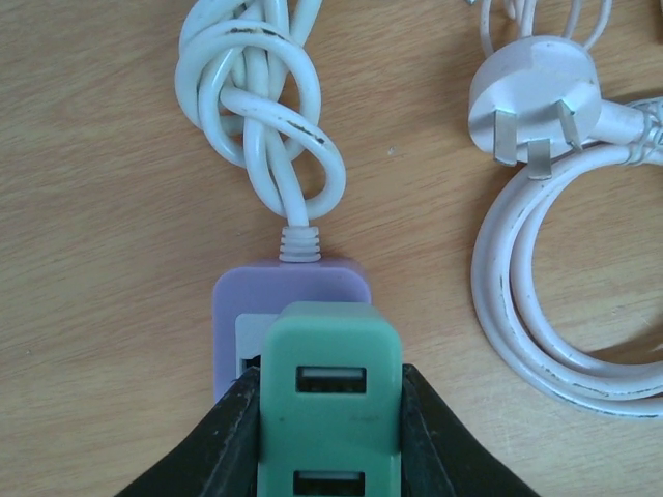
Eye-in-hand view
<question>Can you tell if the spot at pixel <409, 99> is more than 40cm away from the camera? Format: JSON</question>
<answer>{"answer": false}</answer>
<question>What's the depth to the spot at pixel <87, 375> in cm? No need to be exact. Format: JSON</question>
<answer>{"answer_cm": 16}</answer>
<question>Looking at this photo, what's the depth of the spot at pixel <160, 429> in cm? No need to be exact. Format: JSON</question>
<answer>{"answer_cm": 16}</answer>
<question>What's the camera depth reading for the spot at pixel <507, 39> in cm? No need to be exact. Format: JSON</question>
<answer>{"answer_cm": 14}</answer>
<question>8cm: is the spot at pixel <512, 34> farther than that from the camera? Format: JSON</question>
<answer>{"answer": true}</answer>
